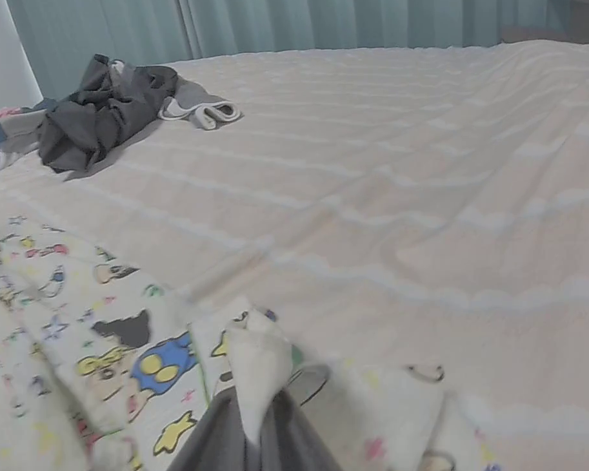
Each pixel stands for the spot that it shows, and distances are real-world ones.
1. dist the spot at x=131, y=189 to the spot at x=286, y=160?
22.2 centimetres
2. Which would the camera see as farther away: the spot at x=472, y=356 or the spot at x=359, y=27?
the spot at x=359, y=27
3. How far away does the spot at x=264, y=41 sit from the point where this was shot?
139.6 centimetres
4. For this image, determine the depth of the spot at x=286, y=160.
43.5 centimetres
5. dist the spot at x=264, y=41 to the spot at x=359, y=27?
44.3 centimetres
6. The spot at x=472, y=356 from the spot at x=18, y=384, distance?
29.3 centimetres
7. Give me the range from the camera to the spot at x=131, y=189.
43.2 centimetres
